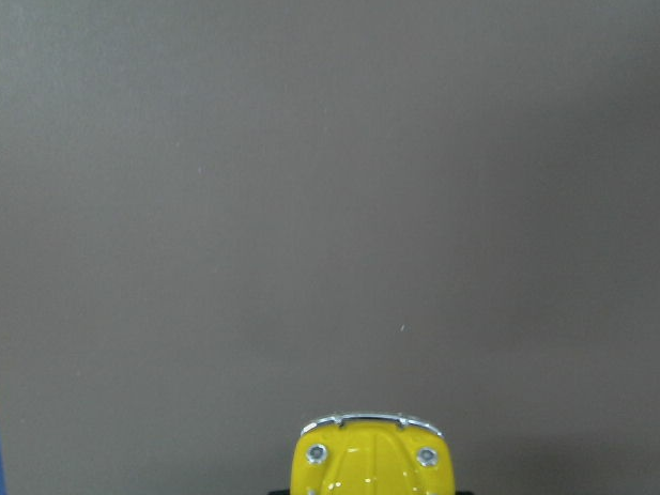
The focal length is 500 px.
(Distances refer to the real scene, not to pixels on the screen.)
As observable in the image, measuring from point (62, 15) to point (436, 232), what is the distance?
0.755 ft

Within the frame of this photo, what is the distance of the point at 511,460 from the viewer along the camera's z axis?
0.845 feet

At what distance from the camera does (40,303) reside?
0.282m

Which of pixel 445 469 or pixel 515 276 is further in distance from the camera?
pixel 515 276

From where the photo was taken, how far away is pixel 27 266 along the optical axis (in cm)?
28.1

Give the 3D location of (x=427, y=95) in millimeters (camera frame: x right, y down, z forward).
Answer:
(49, -76, 247)

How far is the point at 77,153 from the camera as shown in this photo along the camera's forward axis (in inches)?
10.70

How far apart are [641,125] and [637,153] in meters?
0.013

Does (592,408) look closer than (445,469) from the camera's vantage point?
No

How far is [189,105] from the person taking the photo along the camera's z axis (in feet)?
0.861

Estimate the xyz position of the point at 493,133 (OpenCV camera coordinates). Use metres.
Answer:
(0.081, -0.057, 0.245)

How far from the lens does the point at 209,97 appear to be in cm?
26.1

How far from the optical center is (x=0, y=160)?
0.910ft

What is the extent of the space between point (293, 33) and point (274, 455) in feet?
0.738

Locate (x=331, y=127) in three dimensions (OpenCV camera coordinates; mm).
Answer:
(1, -61, 255)

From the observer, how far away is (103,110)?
0.880ft

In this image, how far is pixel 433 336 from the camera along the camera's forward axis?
25.7 cm

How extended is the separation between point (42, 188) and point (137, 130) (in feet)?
0.211

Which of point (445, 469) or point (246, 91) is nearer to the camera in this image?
point (445, 469)

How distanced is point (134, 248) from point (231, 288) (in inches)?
2.29

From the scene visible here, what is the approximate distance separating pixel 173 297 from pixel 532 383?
0.194m
